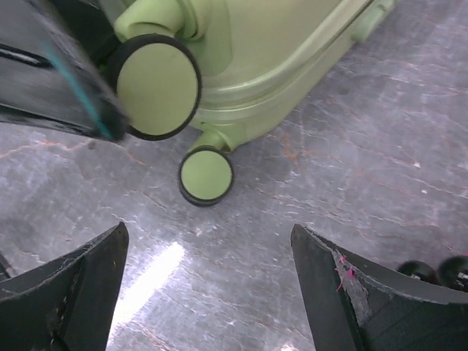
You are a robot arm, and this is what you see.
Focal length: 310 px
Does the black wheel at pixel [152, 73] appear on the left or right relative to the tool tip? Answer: left
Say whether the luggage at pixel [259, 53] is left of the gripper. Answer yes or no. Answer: no
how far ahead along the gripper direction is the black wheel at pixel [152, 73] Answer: 6cm
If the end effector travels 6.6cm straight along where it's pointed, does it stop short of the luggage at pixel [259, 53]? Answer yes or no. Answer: yes
